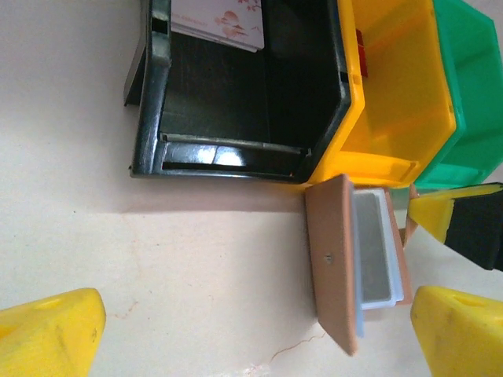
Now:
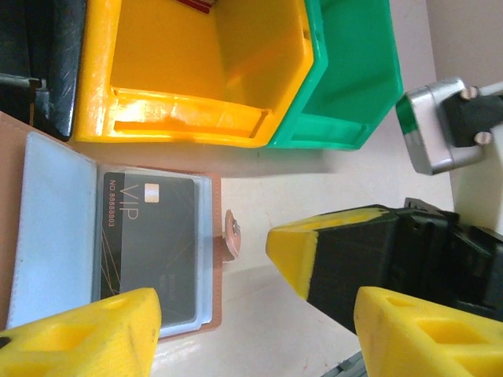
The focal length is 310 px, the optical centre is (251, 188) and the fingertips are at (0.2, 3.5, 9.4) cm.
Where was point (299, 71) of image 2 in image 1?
[443, 135]
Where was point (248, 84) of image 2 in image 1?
[395, 141]
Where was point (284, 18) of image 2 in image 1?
[431, 96]
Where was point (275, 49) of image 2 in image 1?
[422, 118]
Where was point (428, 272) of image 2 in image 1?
out of view
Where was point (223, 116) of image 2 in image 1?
[386, 167]
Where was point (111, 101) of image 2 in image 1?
[334, 160]
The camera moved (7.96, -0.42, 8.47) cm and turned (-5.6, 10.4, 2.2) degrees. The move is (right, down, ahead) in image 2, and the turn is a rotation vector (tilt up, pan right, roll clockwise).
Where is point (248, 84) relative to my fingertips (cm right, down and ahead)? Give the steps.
Same point in image 1: (395, 141)
Lens distortion: small
Without the rotation = (395, 141) rotated by (5.6, -10.4, -2.2) degrees = (331, 109)
Shift in x = 331 - 248 = 83 px
Pixels from centre = 331 - 251 = 80 px
Depth = (focal length · move right - pixels from centre · move ahead) / shift = (310 · 7.96 - 80 · 8.47) / 83 = (2467.6 - 677.6) / 83 = 1790 / 83 = 21.6 cm
Right of the camera = (x - centre x) · depth / focal length = (248 - 251) · 21.6 / 310 = -0.2 cm
Down from the camera = (y - centre y) · depth / focal length = (84 - 188) · 21.6 / 310 = -7.2 cm
From the fingertips = (right, down, depth) - fingertips = (-0.2, -7.2, 21.6) - (0.2, 3.5, 9.4) = (-0.4, -10.7, 12.2) cm
If I closed now, would that point be between the fingertips? no
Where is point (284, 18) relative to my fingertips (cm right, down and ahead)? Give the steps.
Same point in image 1: (431, 96)
Lens distortion: small
Without the rotation = (431, 96) rotated by (5.6, -10.4, -2.2) degrees = (363, 65)
Shift in x = 363 - 284 = 79 px
Pixels from centre = 363 - 251 = 112 px
Depth = (focal length · move right - pixels from centre · move ahead) / shift = (310 · 7.96 - 112 · 8.47) / 79 = (2467.6 - 948.64) / 79 = 1518.96 / 79 = 19.2 cm
Right of the camera = (x - centre x) · depth / focal length = (284 - 251) · 19.2 / 310 = 2.0 cm
Down from the camera = (y - centre y) · depth / focal length = (18 - 188) · 19.2 / 310 = -10.5 cm
From the fingertips = (right, down, depth) - fingertips = (2.0, -10.5, 19.2) - (0.2, 3.5, 9.4) = (1.8, -14.0, 9.8) cm
If I closed now, would that point be between the fingertips? no
